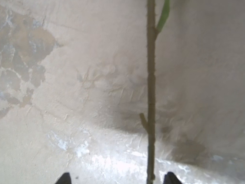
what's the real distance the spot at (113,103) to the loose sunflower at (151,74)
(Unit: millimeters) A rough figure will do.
34 mm
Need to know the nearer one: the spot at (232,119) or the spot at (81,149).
the spot at (232,119)
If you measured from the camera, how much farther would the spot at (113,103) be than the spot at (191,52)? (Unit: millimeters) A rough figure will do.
21 mm
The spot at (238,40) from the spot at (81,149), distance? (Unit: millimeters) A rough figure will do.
129 mm
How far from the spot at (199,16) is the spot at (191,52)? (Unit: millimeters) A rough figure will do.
19 mm
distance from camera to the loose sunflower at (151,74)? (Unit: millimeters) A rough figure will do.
107 mm
